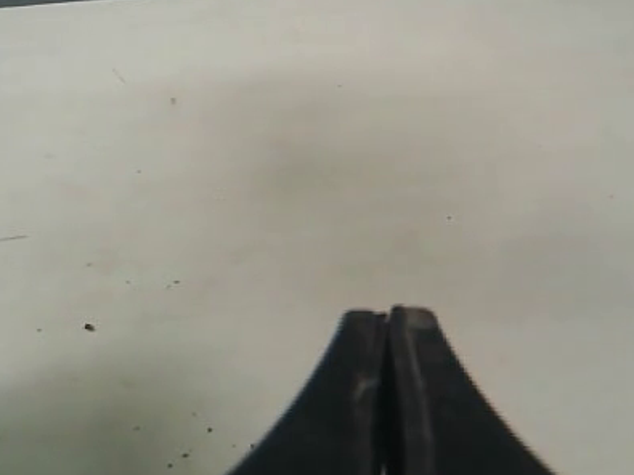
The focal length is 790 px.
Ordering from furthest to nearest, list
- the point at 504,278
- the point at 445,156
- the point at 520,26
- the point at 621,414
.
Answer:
the point at 520,26
the point at 445,156
the point at 504,278
the point at 621,414

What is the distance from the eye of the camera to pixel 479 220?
0.397m

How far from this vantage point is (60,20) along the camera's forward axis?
2.012 feet

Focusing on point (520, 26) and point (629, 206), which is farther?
point (520, 26)

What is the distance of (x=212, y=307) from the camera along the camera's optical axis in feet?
1.216

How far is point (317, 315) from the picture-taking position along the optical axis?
0.360 metres

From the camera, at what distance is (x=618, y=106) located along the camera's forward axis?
461 mm

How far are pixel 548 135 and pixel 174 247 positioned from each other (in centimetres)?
21.8

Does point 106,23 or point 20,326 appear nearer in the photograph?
point 20,326

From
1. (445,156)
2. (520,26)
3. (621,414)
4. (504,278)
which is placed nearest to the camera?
(621,414)

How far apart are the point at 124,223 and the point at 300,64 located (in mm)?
180

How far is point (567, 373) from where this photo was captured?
1.059 ft

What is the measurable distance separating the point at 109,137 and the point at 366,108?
155 millimetres

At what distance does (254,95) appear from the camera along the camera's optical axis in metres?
0.508

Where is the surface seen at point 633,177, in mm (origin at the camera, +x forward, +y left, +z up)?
(411, -169, 32)

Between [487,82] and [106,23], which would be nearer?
[487,82]

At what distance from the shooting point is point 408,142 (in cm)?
45.4

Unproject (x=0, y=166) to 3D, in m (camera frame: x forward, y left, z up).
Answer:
(0.472, 0.179, 0.042)

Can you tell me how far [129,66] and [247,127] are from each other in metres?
0.121

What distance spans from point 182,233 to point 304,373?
0.114 metres

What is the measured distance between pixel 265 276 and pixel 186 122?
15.1 cm

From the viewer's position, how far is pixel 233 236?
1.330 feet

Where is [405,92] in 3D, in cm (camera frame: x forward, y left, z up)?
(49.6, -5.6, 9.2)
